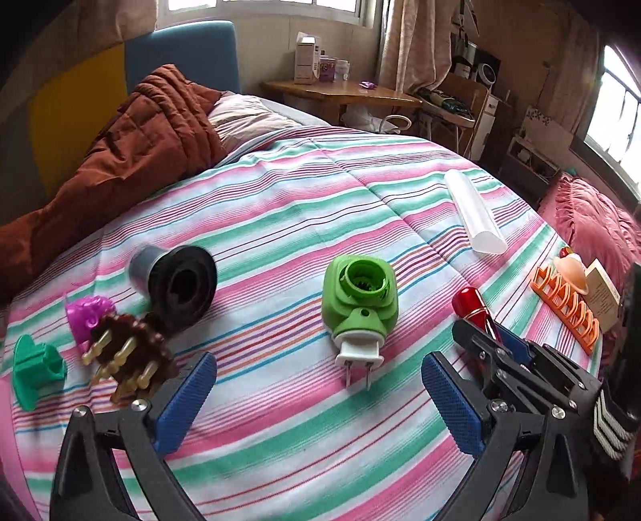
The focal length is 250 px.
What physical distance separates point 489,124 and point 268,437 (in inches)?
93.16

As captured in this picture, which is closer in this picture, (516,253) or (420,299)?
(420,299)

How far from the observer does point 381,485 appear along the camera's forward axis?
10.4 centimetres

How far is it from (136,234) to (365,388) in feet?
0.886

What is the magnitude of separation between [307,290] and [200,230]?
12.8cm

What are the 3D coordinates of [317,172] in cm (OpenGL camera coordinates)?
(-0.1, 14.0, -30.1)

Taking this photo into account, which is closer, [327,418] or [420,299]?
[327,418]

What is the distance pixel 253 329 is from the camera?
16.8cm

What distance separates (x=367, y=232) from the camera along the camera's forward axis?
0.779 feet

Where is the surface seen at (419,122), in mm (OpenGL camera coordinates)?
(659, 1034, -1265)

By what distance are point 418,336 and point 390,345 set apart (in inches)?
0.99

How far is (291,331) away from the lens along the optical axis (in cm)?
17.0

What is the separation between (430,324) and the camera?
177 mm

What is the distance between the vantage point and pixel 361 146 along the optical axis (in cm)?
37.7

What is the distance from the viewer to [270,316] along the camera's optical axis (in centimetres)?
17.6

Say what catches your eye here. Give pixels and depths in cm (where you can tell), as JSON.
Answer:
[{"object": "bed", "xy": [281, 440], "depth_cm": 12.3}, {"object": "rack", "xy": [565, 304]}, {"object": "flanged cap", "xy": [180, 280], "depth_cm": 14.7}, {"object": "tube", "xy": [474, 211], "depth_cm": 24.3}, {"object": "studded brush", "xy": [127, 357], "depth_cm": 9.9}]

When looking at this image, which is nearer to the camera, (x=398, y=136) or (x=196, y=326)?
(x=196, y=326)

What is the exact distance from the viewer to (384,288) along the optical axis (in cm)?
14.7
